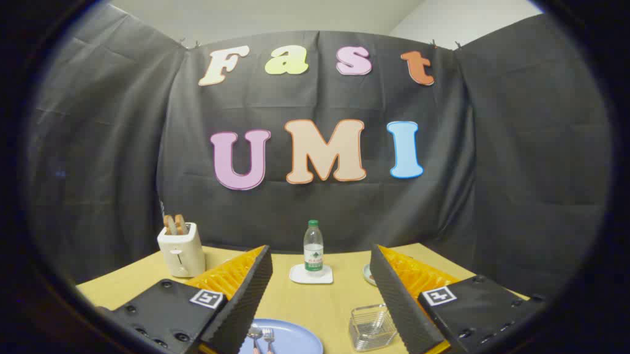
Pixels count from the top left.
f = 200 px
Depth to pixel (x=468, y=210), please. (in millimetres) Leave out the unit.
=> 845
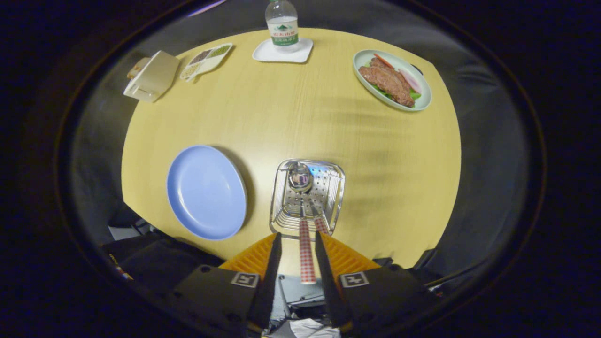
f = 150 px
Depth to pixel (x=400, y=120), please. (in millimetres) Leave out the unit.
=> 261
